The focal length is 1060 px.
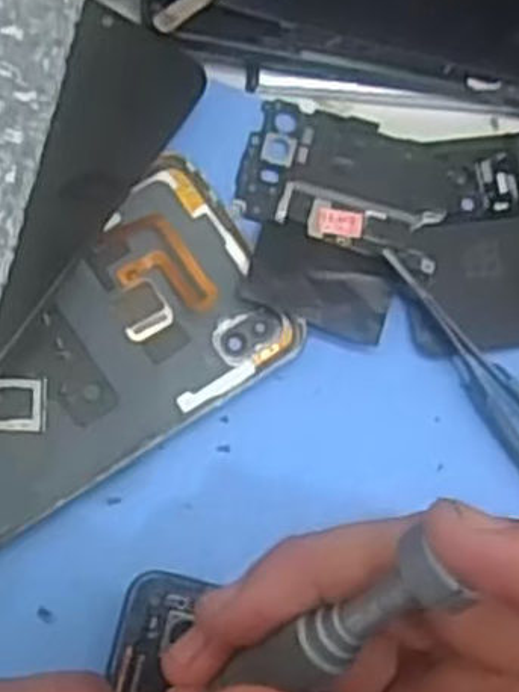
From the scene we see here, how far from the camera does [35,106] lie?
0.987ft

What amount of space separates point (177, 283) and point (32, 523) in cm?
8.5

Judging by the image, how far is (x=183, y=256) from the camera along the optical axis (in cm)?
32.4

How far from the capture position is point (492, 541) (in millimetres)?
180

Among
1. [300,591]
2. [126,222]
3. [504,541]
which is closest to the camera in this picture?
[504,541]

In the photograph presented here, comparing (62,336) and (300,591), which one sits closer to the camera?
(300,591)

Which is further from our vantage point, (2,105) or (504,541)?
(2,105)

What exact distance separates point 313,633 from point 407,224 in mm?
171

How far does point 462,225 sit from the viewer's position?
35.1 cm

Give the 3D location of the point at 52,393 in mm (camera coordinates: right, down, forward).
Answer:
(-61, 14, 310)

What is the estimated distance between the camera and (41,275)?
301 millimetres

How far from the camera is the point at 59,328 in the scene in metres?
0.317

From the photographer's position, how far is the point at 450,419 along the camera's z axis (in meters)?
0.333

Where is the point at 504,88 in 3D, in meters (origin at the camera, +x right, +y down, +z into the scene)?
(0.078, -0.081, 0.364)

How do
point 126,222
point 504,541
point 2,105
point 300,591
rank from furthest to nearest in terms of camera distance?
point 126,222 > point 2,105 > point 300,591 > point 504,541

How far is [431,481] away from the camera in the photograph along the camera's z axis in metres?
0.326

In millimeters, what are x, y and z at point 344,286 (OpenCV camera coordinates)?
(25, -18, 332)

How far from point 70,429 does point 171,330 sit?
4.4cm

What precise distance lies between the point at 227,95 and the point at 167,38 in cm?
2.6

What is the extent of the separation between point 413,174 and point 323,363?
2.73 inches

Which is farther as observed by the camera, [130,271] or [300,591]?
[130,271]

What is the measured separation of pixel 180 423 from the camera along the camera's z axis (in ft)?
1.033

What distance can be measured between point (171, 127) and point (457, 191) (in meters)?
0.094
